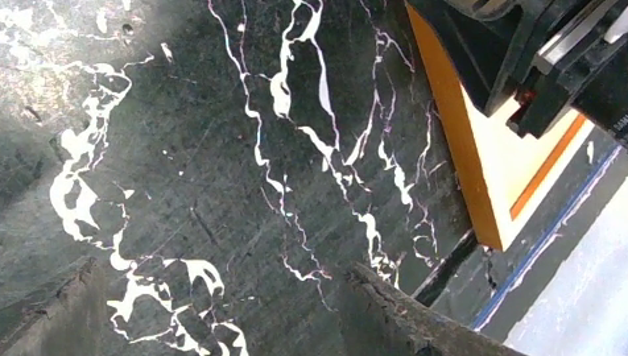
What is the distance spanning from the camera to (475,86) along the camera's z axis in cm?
28.2

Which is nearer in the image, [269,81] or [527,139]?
[269,81]

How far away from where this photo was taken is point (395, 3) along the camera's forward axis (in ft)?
1.002

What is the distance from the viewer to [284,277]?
0.295m

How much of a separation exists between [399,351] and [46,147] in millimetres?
146

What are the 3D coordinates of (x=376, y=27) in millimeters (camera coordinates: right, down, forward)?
(30, -76, 299)

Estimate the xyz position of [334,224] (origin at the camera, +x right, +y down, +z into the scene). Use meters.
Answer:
(0.010, 0.026, 0.313)

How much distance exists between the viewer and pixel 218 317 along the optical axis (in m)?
0.268

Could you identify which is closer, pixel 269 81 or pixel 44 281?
pixel 44 281

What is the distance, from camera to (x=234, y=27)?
235mm

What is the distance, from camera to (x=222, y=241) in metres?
0.259

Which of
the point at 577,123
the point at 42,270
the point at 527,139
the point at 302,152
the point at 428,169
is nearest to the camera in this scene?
the point at 42,270

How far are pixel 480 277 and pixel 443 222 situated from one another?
0.304 feet

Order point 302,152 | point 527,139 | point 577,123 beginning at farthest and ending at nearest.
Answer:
point 577,123
point 527,139
point 302,152

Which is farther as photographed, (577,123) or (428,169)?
(577,123)

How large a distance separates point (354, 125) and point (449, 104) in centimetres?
7.4

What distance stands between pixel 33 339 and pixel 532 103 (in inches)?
8.45

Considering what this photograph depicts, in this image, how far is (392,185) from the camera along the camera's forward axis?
1.123ft

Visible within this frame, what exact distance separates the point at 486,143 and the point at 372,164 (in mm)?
86

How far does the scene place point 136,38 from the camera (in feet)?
0.672

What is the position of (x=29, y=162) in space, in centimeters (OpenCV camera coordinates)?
(-9.8, -0.5, 18.6)

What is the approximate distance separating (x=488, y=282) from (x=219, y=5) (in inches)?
13.29

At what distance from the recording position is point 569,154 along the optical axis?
0.484 metres
